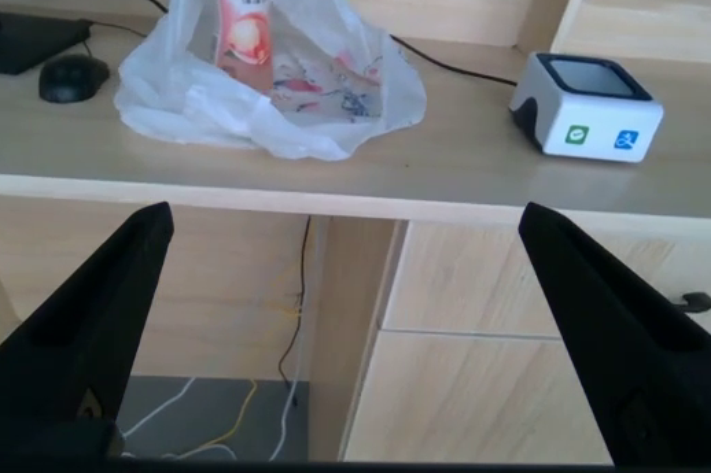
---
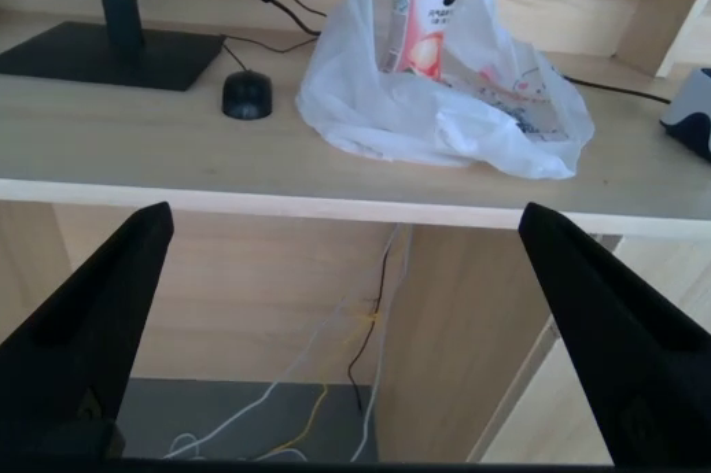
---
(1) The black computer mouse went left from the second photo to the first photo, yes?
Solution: Yes
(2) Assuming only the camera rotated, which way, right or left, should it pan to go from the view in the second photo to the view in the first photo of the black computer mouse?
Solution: Right
